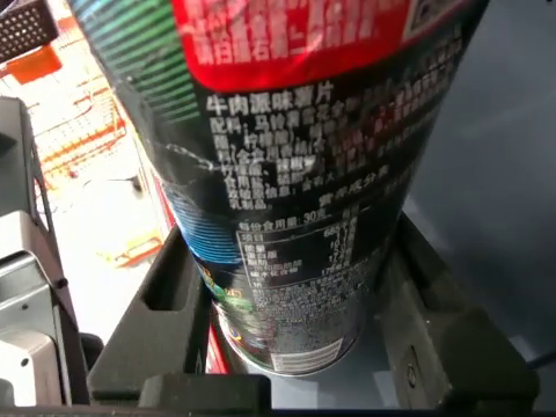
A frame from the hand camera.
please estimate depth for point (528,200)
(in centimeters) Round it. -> That's 22 cm.
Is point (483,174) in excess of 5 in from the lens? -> Yes
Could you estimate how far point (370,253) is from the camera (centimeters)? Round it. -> 9 cm or so.
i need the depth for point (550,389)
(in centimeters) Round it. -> Roughly 17 cm.
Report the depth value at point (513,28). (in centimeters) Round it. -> It's 29 cm away.
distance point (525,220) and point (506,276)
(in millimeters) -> 37 mm or so.
